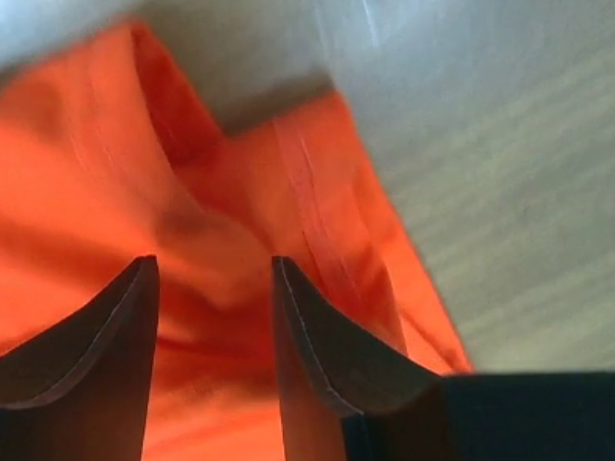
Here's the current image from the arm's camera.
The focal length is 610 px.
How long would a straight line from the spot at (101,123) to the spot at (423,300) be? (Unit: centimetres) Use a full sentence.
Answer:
The spot at (101,123) and the spot at (423,300) are 11.3 cm apart.
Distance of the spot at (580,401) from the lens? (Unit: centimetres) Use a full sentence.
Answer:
The distance between the lens and the spot at (580,401) is 3.6 cm.
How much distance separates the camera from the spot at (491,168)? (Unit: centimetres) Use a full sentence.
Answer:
The range from the camera to the spot at (491,168) is 17.5 cm.
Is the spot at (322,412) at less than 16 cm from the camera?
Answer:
yes
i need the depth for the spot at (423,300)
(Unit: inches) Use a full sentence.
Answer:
The spot at (423,300) lies at roughly 7.8 in from the camera.
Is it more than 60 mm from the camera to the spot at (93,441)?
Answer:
yes
